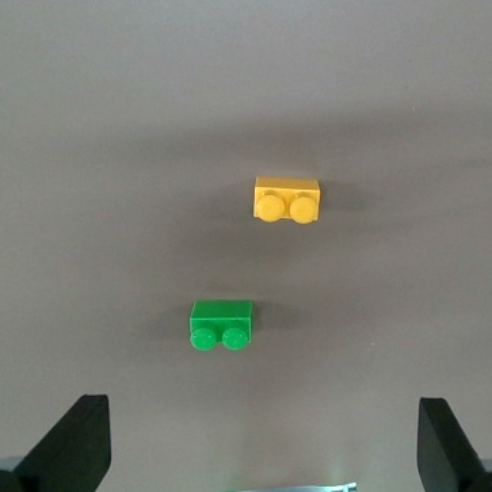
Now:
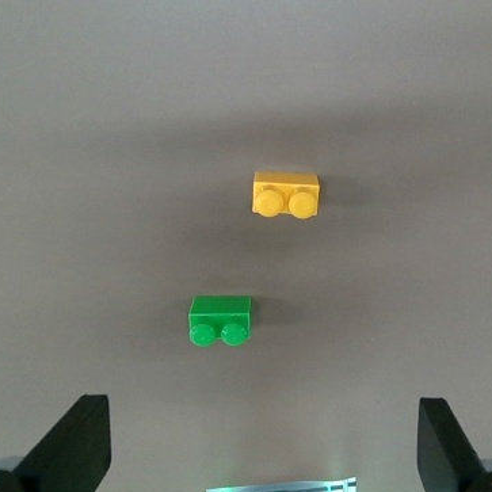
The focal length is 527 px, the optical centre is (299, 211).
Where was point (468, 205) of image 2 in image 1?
[468, 210]
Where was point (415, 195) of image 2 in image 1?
[415, 201]
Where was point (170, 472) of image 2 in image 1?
[170, 476]
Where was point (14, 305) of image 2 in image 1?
[16, 309]
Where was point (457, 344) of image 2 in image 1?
[457, 349]
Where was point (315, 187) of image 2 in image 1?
[315, 192]
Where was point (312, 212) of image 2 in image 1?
[313, 217]
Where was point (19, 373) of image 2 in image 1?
[21, 377]
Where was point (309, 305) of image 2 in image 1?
[310, 310]
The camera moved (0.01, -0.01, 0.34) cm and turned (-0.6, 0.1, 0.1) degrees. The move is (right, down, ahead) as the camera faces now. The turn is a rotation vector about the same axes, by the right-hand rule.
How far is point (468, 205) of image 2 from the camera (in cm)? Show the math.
Same point in image 1: (468, 210)
Lens distortion: small
With the camera's turn undone = (468, 210) rotated by (0.6, -0.1, -0.1) degrees = (467, 204)
Parallax in x = 467 - 468 = -1 px, too small to triangulate
Depth by eye ≈ 55.5 cm
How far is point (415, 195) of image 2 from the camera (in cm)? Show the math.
Same point in image 1: (415, 201)
Lens distortion: small
With the camera's turn undone = (415, 201) rotated by (0.6, -0.1, -0.1) degrees = (414, 195)
Parallax in x = 414 - 415 = -1 px, too small to triangulate
Depth by eye ≈ 54.8 cm
